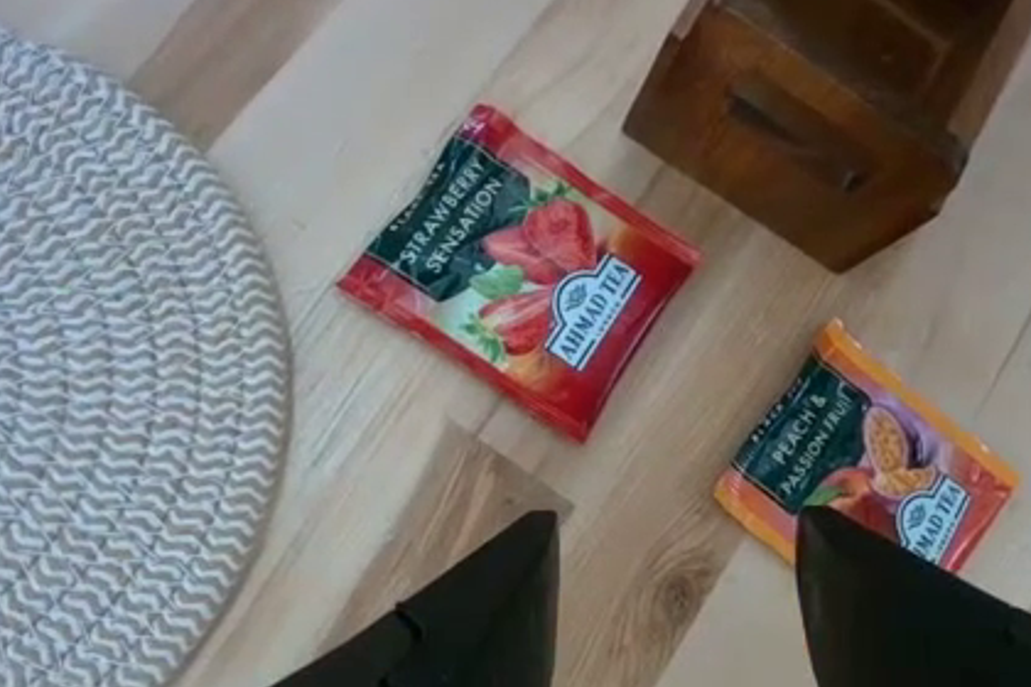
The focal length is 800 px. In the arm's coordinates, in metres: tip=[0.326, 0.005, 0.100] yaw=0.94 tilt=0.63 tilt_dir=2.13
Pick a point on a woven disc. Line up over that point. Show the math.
Woven disc: pixel (20, 381)
Going straight down, the gripper lands at: (549, 572)
Offset right in the picture ~ -0.124 m
Offset up in the picture ~ 0.042 m
Picture right, in the arm's axes = (cos(yaw), sin(yaw)) = (cos(0.94), sin(0.94)) = (0.590, 0.808)
Picture up, in the arm's axes = (-sin(yaw), cos(yaw)) = (-0.808, 0.590)
Move = offset right * picture right + offset up * picture up = -0.124 * (0.590, 0.808) + 0.042 * (-0.808, 0.590) = (-0.107, -0.075) m
Target = tip + move = (0.326, 0.005) + (-0.107, -0.075) = (0.219, -0.070) m
Distance to move = sqrt((-0.107)**2 + (-0.075)**2) = 0.131 m
Lined up before the move (within 0.02 m)? 0.131 >= 0.02, so no
